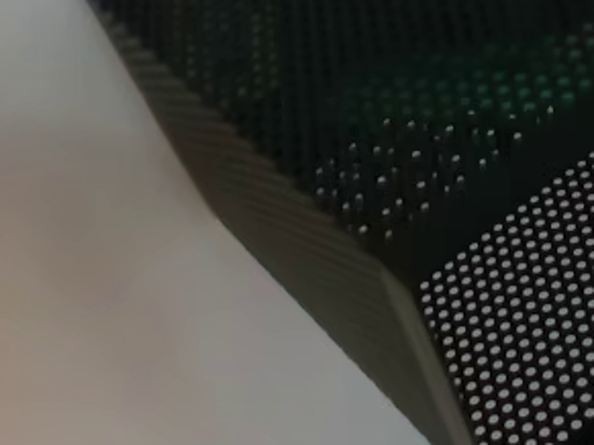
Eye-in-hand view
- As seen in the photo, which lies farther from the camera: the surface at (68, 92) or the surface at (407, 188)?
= surface at (68, 92)
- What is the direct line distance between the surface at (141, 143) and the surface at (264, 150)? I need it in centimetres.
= 8.1
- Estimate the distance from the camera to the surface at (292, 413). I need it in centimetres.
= 33.0
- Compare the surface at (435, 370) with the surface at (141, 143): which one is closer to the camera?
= surface at (435, 370)
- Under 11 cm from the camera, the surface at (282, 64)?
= no
